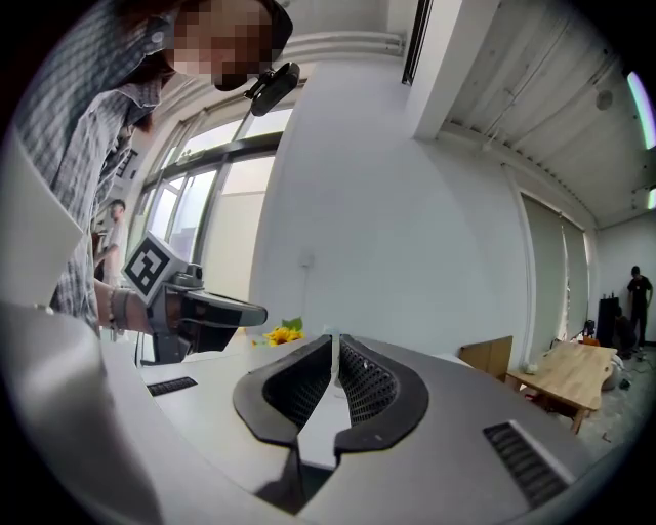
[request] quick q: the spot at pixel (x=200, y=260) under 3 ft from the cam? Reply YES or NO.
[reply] NO
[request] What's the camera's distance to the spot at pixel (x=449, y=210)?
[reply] approx. 3.0 ft
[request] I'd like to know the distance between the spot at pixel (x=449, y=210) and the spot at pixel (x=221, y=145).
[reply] approx. 8.6 ft
